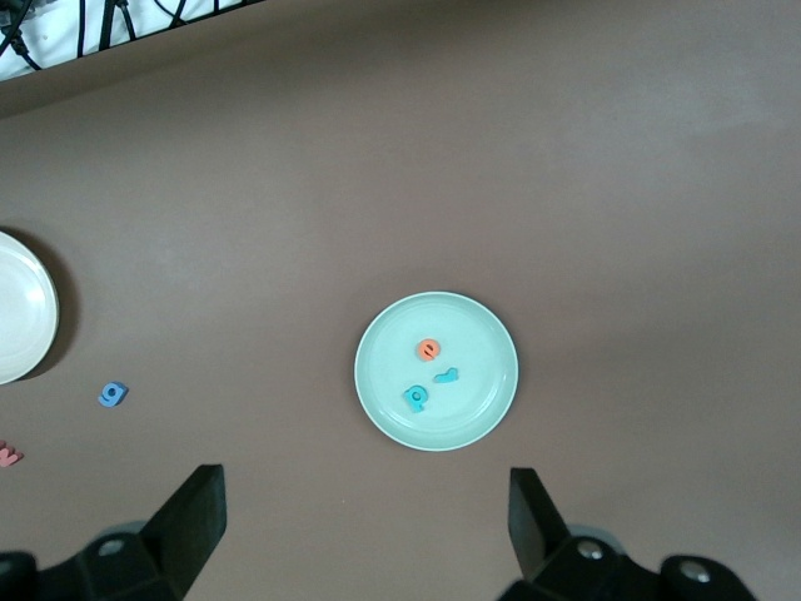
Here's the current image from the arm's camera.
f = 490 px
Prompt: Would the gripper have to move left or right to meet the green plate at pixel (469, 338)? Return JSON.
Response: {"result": "right"}

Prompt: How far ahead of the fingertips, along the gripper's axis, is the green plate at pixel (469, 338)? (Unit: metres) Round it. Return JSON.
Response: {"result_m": 0.44}

